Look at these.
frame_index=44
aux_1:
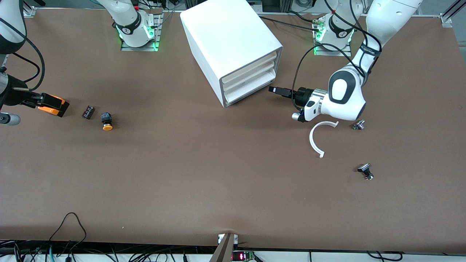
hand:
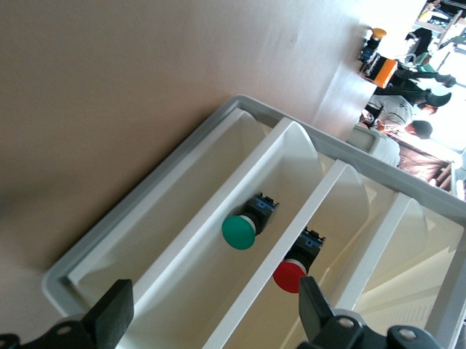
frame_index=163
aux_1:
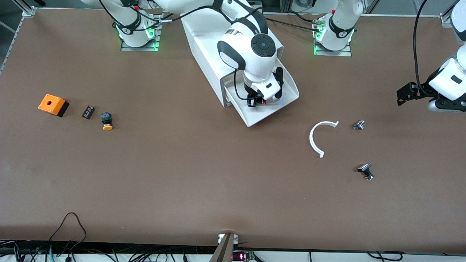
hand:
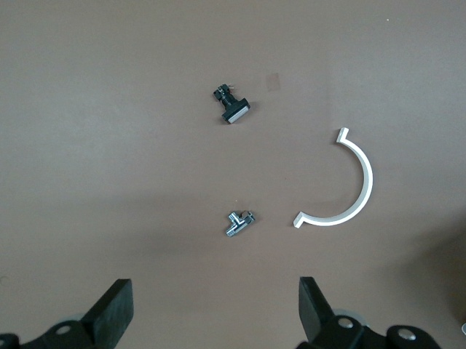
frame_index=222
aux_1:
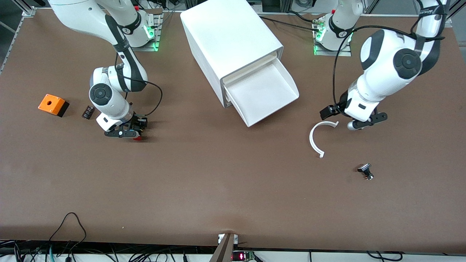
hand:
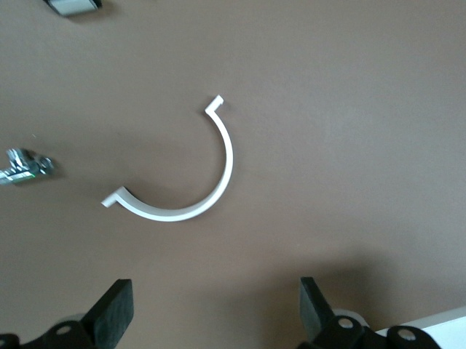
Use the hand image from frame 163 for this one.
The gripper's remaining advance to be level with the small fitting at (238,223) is 34.6 cm.
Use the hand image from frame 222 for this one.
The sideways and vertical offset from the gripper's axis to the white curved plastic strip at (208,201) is 2.3 cm left and 1.6 cm up.
